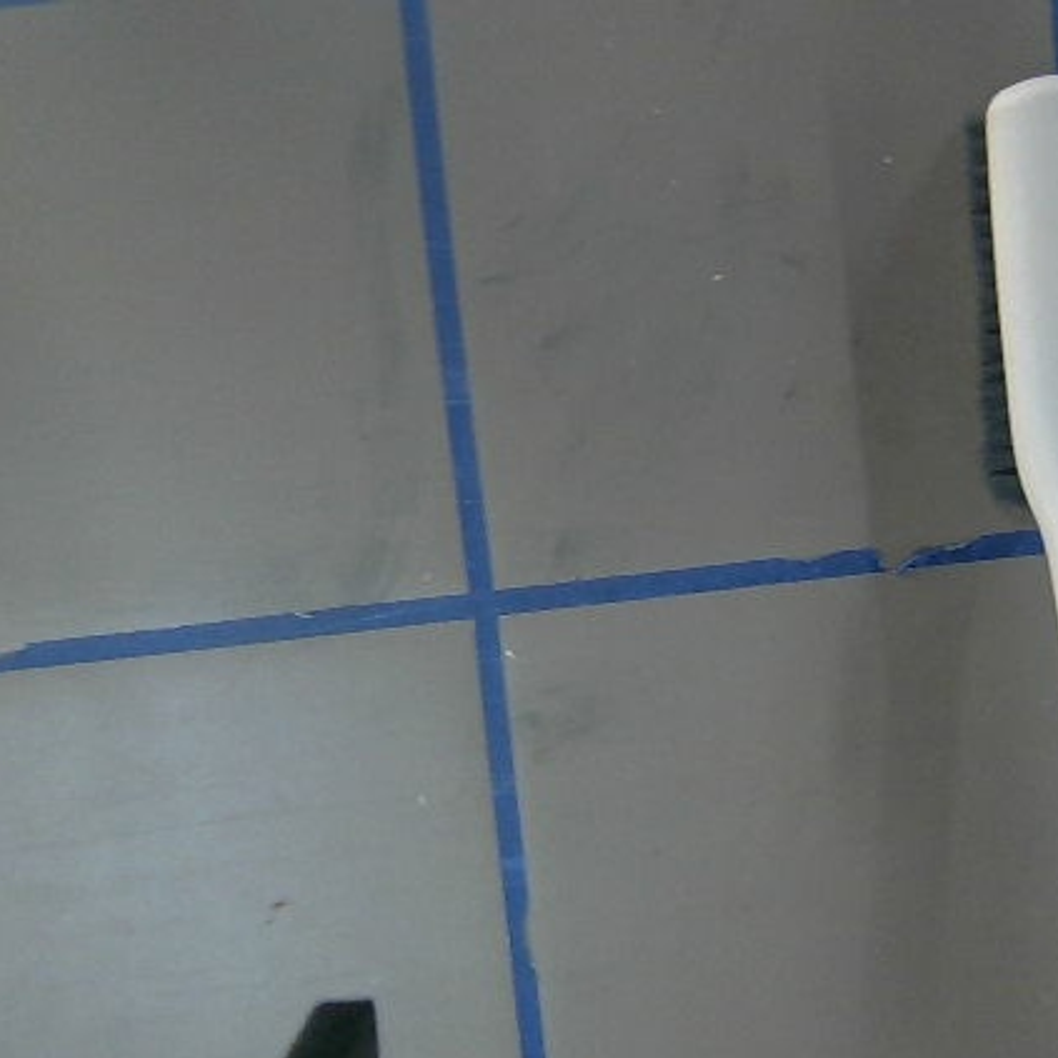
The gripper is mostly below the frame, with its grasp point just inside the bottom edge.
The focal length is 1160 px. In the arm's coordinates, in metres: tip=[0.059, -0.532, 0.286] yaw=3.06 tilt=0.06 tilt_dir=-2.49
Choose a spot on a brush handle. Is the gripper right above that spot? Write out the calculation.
Brush handle: pixel (1044, 123)
Going straight down, the gripper lands at: (647, 704)
Gap right in the picture ≈ 0.130 m
Gap up in the picture ≈ 0.196 m
Picture right, in the arm's axes = (cos(yaw), sin(yaw)) = (cos(3.06), sin(3.06)) = (-0.997, 0.082)
Picture up, in the arm's axes = (-sin(yaw), cos(yaw)) = (-0.082, -0.997)
Move = gap right × picture right + gap up × picture up = 0.130 × (-0.997, 0.082) + 0.196 × (-0.082, -0.997) = (-0.146, -0.185) m
Target = tip + move = (0.059, -0.532) + (-0.146, -0.185) = (-0.087, -0.717) m
Distance to move = √((-0.146)² + (-0.185)²) = 0.236 m
Lined up (within 0.02 m)? 0.236 ≥ 0.02, so no
